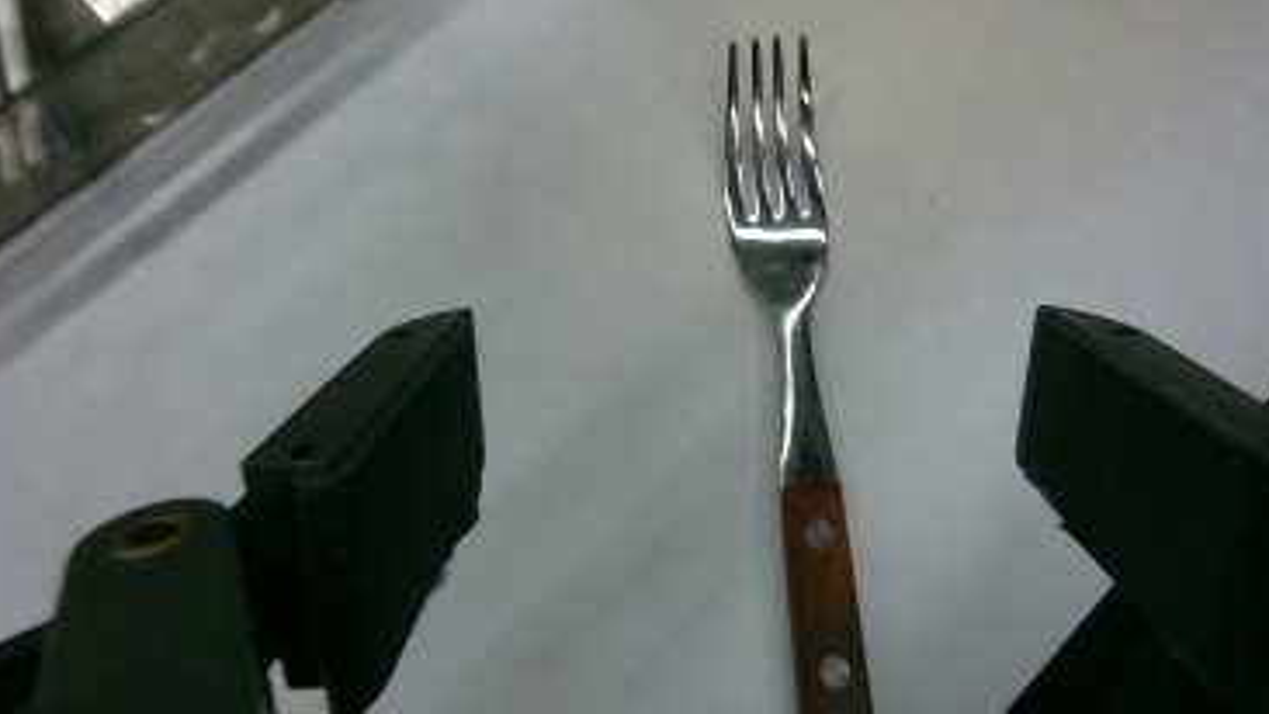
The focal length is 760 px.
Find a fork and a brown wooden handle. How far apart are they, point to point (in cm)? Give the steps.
Fork: pixel (771, 188), depth ≈ 19.0 cm
Brown wooden handle: pixel (833, 649), depth ≈ 15.6 cm
Difference across the image ≈ 10.1 cm
Depth difference = 19.0 - 15.6 = 3.4 cm
Total distance = √(difference across the image² + depth difference²) = √(10.1² + 3.4²) = 10.7 cm
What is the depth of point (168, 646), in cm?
5.0
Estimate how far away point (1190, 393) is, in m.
0.075
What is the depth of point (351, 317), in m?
0.181
